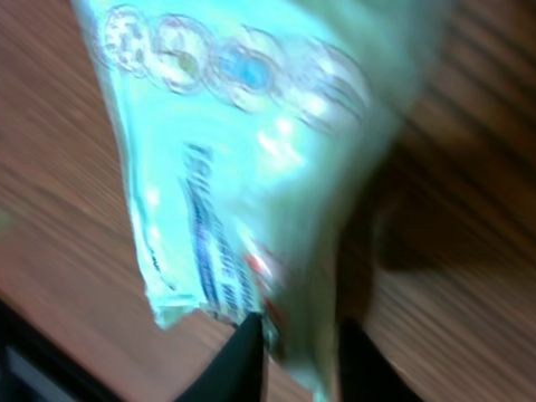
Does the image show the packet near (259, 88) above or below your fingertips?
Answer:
Above
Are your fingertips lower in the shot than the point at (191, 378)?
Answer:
No
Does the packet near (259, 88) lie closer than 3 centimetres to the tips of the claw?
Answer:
No
